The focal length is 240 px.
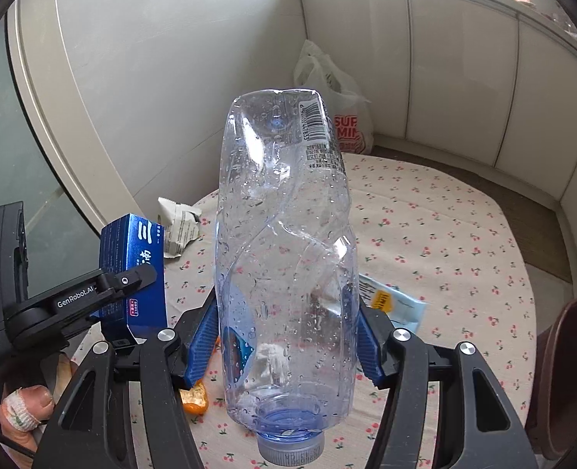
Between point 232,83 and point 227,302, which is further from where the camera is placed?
point 232,83

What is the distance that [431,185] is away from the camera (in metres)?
0.37

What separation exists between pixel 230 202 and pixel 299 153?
0.117 feet

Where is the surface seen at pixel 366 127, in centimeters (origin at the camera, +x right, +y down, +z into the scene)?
(29.0, -39.2, 78.3)

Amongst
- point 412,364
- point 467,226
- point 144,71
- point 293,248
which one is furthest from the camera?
point 144,71

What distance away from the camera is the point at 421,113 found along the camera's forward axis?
70.7 cm

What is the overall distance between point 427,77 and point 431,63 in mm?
58

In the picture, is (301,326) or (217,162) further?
(217,162)

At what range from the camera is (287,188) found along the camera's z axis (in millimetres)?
92

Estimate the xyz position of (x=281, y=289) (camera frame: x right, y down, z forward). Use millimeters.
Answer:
(-2, 19, 79)

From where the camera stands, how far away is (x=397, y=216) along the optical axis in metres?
0.34

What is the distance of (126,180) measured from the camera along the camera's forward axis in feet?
1.31

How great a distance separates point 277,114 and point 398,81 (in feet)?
2.78

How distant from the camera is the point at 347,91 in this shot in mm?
690

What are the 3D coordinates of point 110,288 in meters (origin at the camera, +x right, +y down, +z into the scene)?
(-0.131, 0.040, 0.136)

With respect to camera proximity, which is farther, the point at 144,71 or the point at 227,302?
the point at 144,71

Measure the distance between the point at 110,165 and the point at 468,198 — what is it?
0.60m

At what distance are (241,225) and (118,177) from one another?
1.064 ft

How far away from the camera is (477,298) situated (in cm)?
22.5

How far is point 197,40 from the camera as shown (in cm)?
38.9

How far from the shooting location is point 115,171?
0.925ft

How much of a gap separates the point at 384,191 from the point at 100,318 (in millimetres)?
428

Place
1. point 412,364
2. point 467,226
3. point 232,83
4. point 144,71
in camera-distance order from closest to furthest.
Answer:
point 412,364 < point 467,226 < point 144,71 < point 232,83
